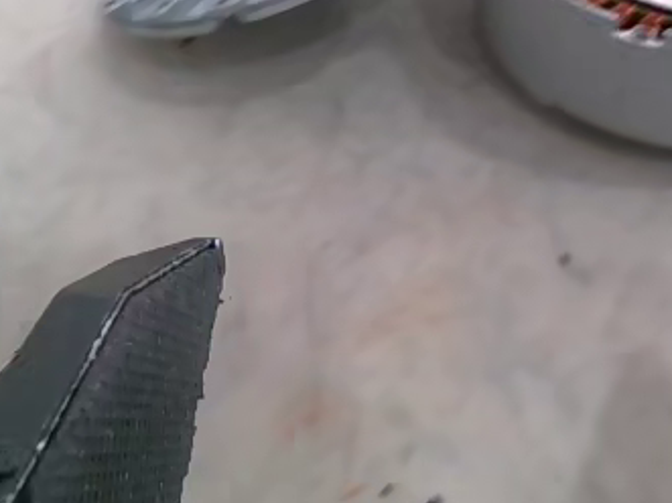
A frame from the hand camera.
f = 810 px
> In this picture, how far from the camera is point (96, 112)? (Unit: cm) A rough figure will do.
about 17cm
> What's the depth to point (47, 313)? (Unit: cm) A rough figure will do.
about 8cm
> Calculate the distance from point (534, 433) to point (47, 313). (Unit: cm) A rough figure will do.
about 7cm
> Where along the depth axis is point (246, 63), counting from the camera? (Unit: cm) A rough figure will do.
about 17cm
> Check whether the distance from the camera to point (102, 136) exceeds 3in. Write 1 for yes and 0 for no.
1
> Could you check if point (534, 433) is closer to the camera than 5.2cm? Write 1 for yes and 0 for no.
0
